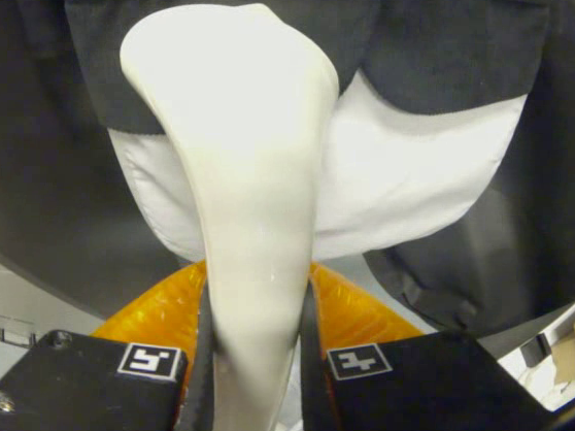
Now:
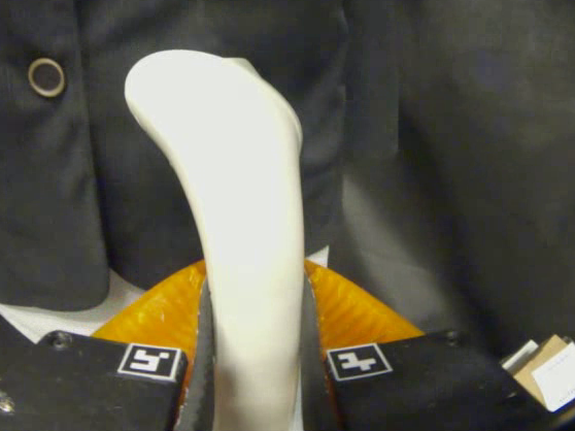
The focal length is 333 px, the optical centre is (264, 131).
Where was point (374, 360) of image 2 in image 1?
on the gripper
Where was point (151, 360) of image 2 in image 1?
on the gripper
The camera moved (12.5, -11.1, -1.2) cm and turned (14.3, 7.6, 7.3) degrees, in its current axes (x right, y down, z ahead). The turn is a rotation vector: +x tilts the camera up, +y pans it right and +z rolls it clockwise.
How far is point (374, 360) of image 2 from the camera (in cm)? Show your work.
In image 1: it moves with the camera, so can't triangulate
Depth by eye ≈ 5.8 cm
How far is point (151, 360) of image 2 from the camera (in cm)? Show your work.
In image 1: it moves with the camera, so can't triangulate
Depth by eye ≈ 5.8 cm
